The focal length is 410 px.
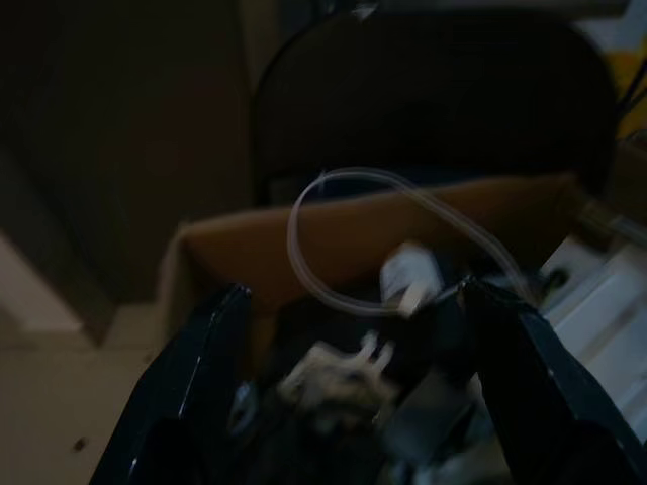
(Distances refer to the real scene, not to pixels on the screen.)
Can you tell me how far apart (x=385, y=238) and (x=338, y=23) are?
24.9 centimetres

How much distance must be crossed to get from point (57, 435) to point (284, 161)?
33.00 inches

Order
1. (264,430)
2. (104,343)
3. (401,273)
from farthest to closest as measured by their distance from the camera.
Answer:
(104,343), (401,273), (264,430)

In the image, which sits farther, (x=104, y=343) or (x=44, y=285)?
(x=104, y=343)

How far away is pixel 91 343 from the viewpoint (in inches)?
40.67

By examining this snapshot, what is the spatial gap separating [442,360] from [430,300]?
0.183 ft

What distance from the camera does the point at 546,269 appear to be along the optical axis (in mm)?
486

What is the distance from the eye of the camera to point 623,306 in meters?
0.352

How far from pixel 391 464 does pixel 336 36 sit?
17.55 inches

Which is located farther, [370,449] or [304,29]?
[304,29]

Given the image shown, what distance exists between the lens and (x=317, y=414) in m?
0.407

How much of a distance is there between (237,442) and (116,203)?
67.2 cm

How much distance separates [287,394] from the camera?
0.385m

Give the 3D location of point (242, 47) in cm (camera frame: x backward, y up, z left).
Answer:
(-62.2, 29.2, 12.8)

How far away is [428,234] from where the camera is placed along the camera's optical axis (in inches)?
19.43

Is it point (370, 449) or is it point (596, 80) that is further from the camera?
point (596, 80)

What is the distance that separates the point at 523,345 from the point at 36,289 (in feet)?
3.500

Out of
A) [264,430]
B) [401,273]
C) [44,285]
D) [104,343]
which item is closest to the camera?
[264,430]

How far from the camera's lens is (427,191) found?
1.527ft

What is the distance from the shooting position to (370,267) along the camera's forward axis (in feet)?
1.678

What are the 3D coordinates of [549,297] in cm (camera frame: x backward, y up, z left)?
(-46.1, -6.3, -24.9)

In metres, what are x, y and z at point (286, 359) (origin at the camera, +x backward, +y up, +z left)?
(-0.415, -0.118, 0.041)

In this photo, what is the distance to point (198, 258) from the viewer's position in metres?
0.463
